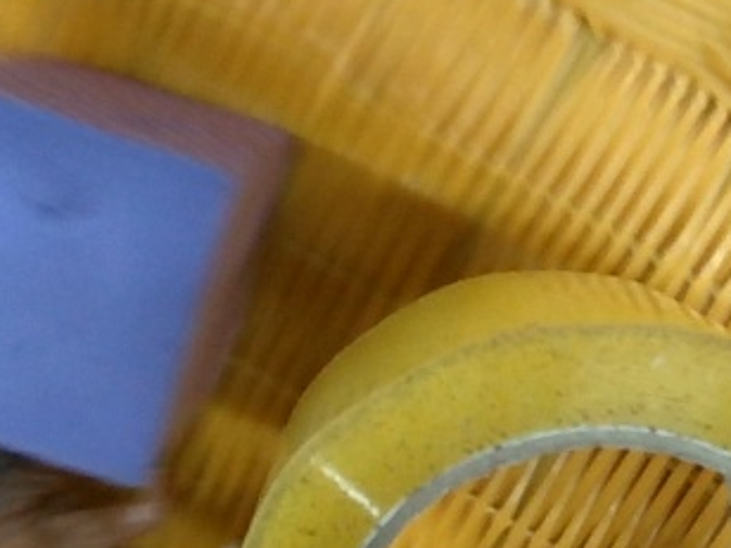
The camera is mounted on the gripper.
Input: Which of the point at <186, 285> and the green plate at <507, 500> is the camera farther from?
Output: Not in the image
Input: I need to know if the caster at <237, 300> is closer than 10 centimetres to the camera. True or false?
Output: Not found
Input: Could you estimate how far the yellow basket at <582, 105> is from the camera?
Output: 19.3 centimetres
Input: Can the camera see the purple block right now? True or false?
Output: True
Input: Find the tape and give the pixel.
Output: <608, 534>
